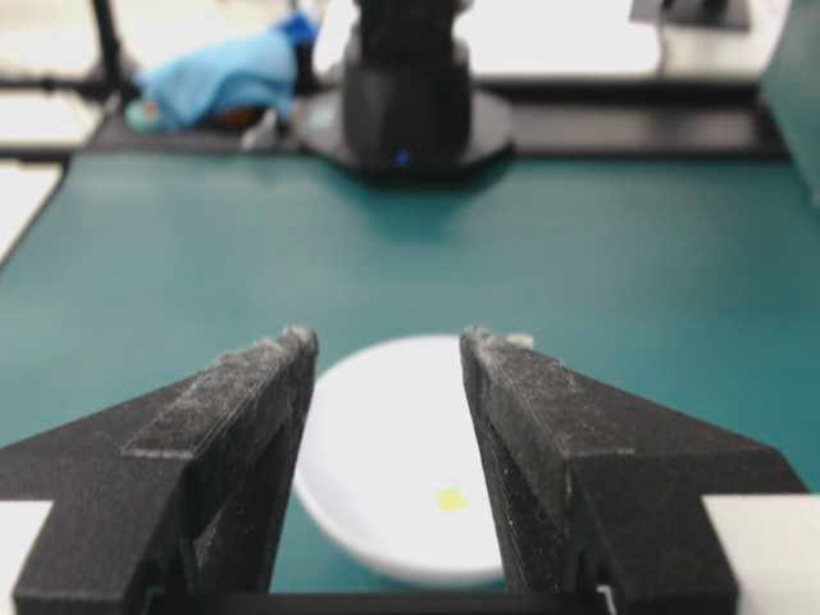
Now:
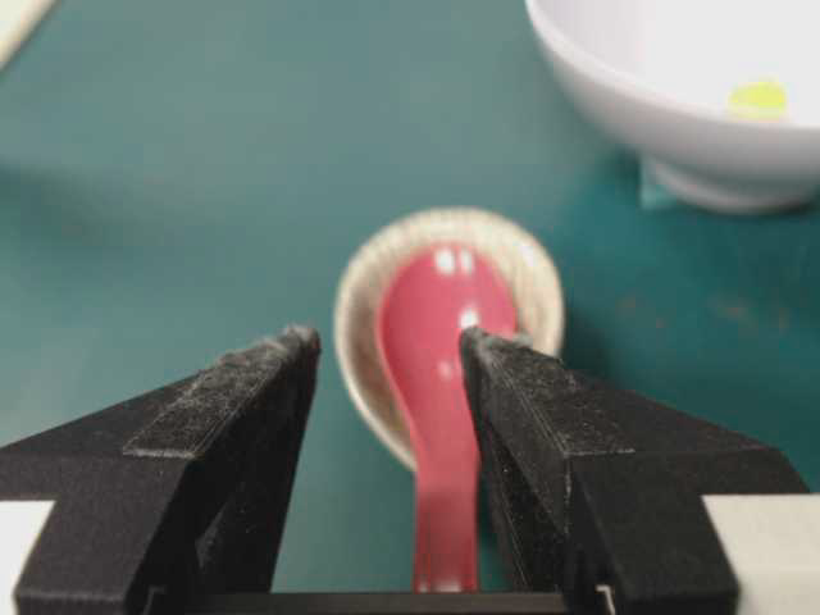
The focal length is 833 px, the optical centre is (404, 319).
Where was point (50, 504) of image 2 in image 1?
on the gripper
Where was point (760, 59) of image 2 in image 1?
[457, 466]
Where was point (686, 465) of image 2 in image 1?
on the gripper
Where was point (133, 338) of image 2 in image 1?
out of view
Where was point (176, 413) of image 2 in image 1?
on the gripper
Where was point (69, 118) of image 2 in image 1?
out of view
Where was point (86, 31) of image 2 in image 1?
out of view
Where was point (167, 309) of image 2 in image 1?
out of view
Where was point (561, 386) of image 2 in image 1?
on the gripper
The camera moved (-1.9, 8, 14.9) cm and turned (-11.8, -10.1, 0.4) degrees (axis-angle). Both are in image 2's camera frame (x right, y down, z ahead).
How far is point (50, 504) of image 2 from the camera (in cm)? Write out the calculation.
In image 1: it moves with the camera, so can't triangulate
Estimated depth: about 8.3 cm
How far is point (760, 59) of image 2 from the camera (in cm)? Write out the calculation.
In image 1: (457, 466)
Lens distortion: small
With the camera's turn undone = (457, 466) rotated by (11.8, 10.1, -0.4) degrees = (607, 293)
Disparity in y = 293 - 59 = 234 px
Pixels from centre = 293 - 319 = -26 px
Depth = (focal length * move down - pixels from centre * move ahead) / disparity = (833 * 8 - (-26) * 14.9) / 234 = (6664 - (-387.4)) / 234 = 7051.4 / 234 = 30.1 cm
